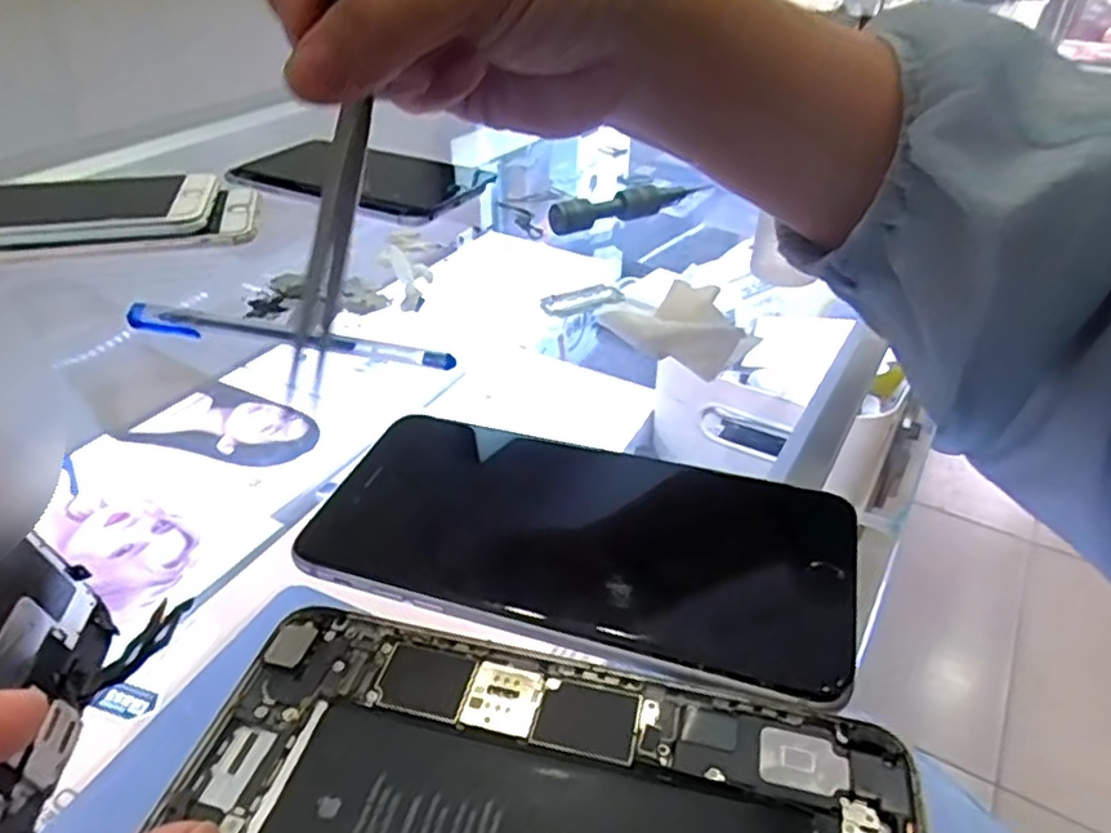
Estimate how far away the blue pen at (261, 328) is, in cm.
32.1
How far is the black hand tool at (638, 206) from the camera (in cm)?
43.3
